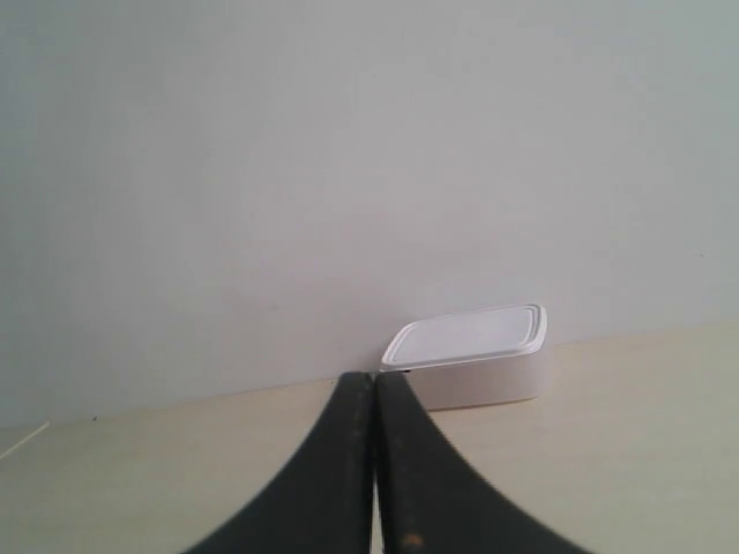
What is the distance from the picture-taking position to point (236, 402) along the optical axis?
2.885ft

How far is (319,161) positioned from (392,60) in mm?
159

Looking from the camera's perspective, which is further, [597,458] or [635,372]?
[635,372]

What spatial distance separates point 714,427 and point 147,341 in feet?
2.574

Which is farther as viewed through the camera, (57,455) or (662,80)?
(57,455)

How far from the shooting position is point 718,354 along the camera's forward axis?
0.613 metres

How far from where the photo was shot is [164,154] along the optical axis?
0.808 m

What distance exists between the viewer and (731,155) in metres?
0.632

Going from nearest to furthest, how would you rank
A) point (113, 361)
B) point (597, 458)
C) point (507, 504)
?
point (507, 504), point (597, 458), point (113, 361)

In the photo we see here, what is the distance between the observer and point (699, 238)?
66.8 cm

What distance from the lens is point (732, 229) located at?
65.5 centimetres

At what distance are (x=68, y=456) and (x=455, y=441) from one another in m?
0.621

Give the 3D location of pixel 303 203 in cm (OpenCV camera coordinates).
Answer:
(-8.9, -7.0, 78.5)

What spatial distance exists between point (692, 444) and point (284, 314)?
545mm

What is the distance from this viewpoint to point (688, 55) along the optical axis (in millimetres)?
615

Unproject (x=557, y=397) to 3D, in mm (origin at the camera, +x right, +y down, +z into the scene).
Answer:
(206, 156, 622)

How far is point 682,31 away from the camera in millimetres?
610

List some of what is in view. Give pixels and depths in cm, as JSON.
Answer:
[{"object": "white container", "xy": [473, 358], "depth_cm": 62.7}]
